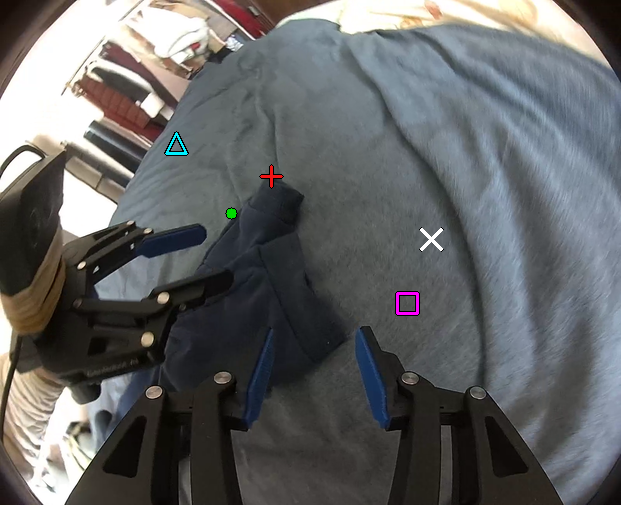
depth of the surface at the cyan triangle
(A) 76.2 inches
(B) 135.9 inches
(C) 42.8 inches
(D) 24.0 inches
(D) 24.0 inches
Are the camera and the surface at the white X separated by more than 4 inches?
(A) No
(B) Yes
(B) Yes
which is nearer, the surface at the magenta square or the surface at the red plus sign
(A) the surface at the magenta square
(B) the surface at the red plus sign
(A) the surface at the magenta square
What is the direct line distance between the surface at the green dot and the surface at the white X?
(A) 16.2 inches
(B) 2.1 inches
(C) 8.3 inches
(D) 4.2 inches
(C) 8.3 inches
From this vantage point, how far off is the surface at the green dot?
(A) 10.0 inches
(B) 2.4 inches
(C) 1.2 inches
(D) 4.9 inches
(A) 10.0 inches
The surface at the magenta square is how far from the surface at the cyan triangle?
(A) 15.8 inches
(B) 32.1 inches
(B) 32.1 inches
